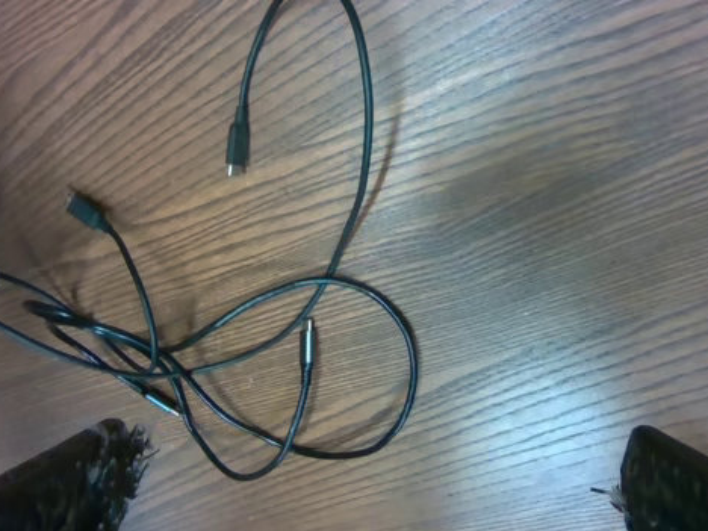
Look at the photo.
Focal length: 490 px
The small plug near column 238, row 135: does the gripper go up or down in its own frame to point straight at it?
Up
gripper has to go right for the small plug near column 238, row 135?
No
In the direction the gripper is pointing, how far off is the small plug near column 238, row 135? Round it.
About 0.23 metres
